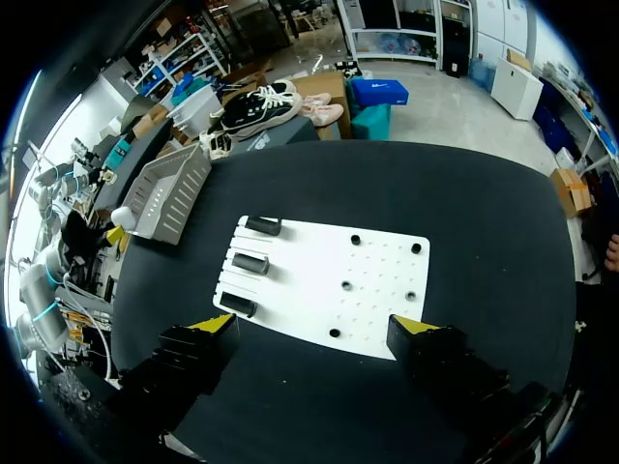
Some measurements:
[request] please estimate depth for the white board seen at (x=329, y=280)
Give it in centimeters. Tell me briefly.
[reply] The white board seen at (x=329, y=280) sits 25.7 cm from the camera.
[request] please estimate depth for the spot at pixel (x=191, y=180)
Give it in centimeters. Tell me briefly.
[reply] The spot at pixel (x=191, y=180) sits 39.3 cm from the camera.
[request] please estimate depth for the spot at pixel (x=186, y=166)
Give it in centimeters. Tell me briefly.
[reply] The spot at pixel (x=186, y=166) sits 36.2 cm from the camera.
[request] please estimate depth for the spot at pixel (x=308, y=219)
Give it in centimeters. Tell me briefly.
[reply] The spot at pixel (x=308, y=219) sits 30.8 cm from the camera.
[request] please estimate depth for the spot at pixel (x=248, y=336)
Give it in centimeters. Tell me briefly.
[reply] The spot at pixel (x=248, y=336) sits 26.5 cm from the camera.
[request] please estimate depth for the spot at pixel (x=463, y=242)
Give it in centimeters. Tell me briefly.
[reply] The spot at pixel (x=463, y=242) sits 22.9 cm from the camera.
